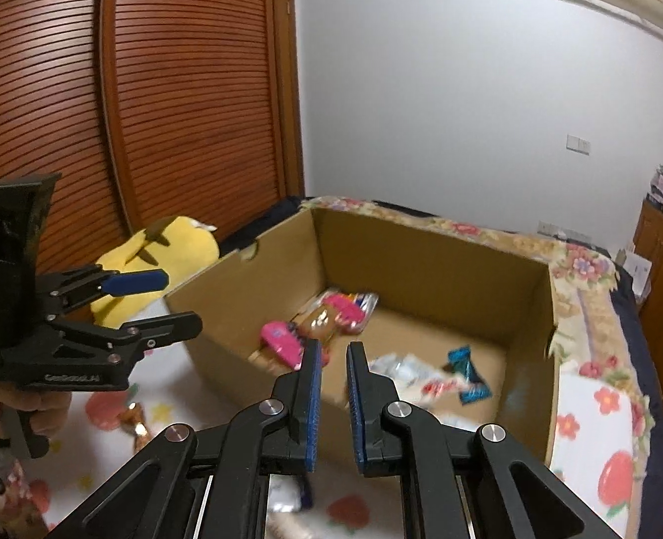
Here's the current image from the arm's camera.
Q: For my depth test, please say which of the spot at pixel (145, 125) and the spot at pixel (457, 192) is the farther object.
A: the spot at pixel (457, 192)
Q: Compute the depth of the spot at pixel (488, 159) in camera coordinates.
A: approx. 1.66 m
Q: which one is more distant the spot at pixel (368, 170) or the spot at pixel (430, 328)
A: the spot at pixel (368, 170)
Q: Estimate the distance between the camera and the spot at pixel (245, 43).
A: approx. 0.87 m
